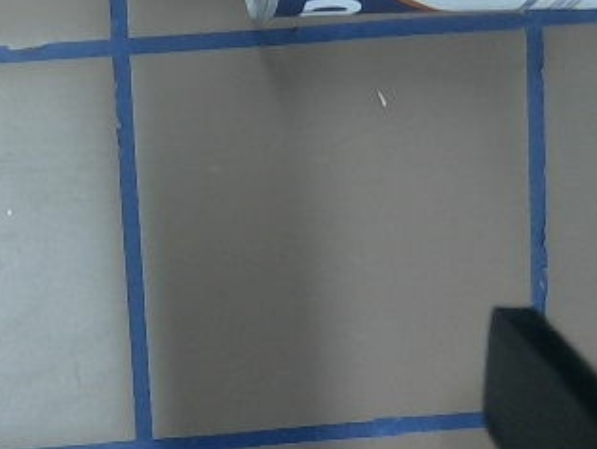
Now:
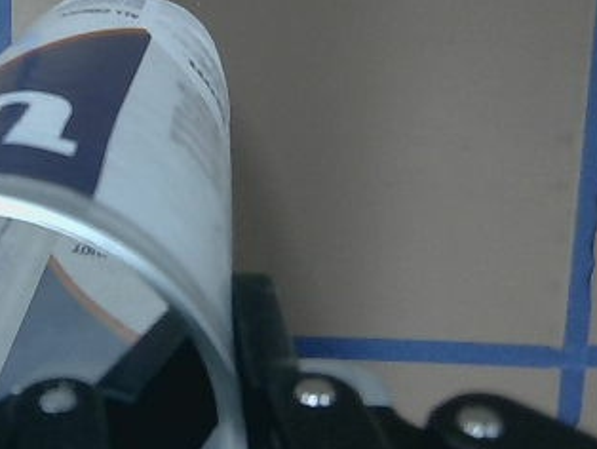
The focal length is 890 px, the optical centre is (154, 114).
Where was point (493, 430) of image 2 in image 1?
on the gripper
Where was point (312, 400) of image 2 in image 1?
on the gripper
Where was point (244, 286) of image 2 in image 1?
on the gripper
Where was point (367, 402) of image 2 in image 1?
on the gripper
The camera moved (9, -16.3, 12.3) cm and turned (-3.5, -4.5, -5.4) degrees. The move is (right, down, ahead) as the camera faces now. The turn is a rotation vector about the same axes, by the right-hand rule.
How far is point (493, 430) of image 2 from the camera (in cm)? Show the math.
Match in image 1: it moves with the camera, so can't triangulate
Depth ≈ 10.3 cm
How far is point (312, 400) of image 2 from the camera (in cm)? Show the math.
Match in image 1: it moves with the camera, so can't triangulate
Depth ≈ 11.1 cm
